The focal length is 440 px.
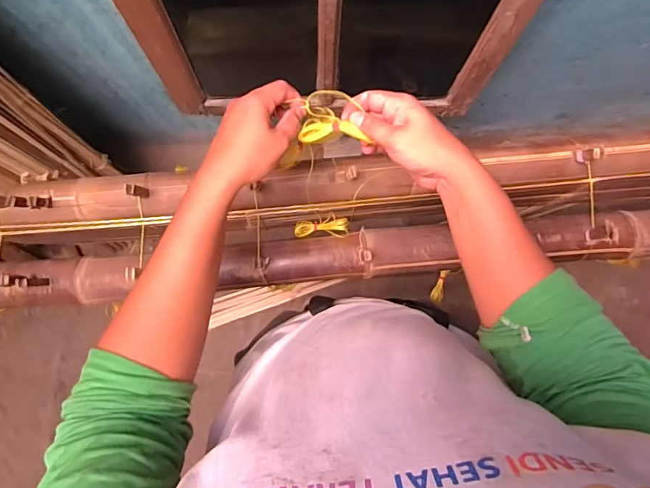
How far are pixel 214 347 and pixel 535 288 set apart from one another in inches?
45.03

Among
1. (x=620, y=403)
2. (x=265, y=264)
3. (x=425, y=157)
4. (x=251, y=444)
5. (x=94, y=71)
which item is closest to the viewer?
(x=251, y=444)

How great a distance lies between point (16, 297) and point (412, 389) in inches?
23.20

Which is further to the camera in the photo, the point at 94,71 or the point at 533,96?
the point at 533,96

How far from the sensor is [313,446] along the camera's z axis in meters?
0.277

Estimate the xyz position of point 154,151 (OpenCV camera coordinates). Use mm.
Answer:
(-573, -314, 1473)

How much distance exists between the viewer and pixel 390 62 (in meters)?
1.014

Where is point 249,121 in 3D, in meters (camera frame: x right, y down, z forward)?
(-0.077, -0.126, 0.446)

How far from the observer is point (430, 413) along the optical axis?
0.297 metres

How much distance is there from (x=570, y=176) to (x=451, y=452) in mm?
550

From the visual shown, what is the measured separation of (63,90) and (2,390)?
1.019 meters

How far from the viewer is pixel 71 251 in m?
1.495

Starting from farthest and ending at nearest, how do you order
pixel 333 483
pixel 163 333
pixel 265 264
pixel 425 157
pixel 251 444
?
pixel 265 264, pixel 425 157, pixel 163 333, pixel 251 444, pixel 333 483

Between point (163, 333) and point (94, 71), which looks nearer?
point (163, 333)

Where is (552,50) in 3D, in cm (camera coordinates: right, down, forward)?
(50.4, -42.8, 96.4)

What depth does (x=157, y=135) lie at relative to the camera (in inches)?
55.58

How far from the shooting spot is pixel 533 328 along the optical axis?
1.337ft

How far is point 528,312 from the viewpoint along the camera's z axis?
0.412 m

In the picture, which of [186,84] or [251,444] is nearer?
[251,444]

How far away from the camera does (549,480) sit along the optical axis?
0.227 metres

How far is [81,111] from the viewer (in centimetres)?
119.6

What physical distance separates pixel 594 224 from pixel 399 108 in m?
0.371

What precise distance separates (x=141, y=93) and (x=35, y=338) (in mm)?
947
